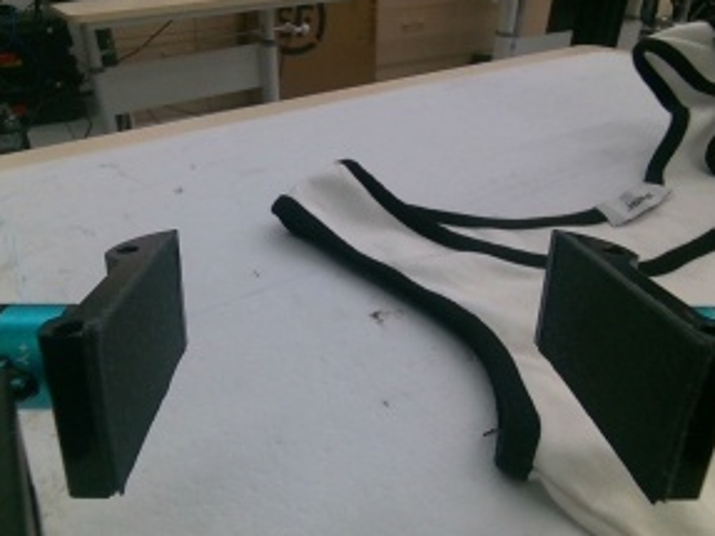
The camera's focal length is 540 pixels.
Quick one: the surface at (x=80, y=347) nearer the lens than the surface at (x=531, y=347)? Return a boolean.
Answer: true
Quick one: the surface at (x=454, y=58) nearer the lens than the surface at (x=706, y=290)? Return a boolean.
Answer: false
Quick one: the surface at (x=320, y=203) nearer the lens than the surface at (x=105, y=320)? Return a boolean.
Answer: false
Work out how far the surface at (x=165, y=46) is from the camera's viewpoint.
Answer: 177.8 cm
